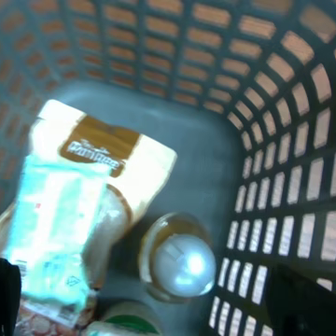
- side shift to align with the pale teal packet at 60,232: left: 6.8 cm
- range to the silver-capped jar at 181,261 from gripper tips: 6.2 cm
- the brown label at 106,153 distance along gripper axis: 21.0 cm
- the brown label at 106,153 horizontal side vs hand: left
